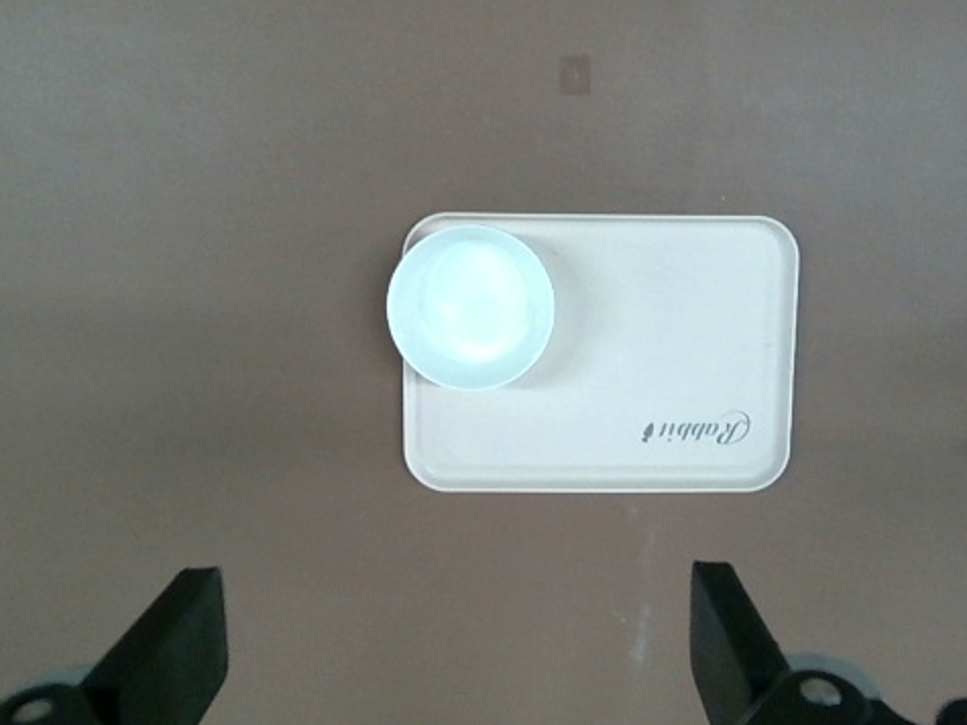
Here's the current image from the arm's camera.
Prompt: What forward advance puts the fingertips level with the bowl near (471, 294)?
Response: approximately 43.5 centimetres

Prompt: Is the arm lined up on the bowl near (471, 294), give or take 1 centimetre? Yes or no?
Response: no

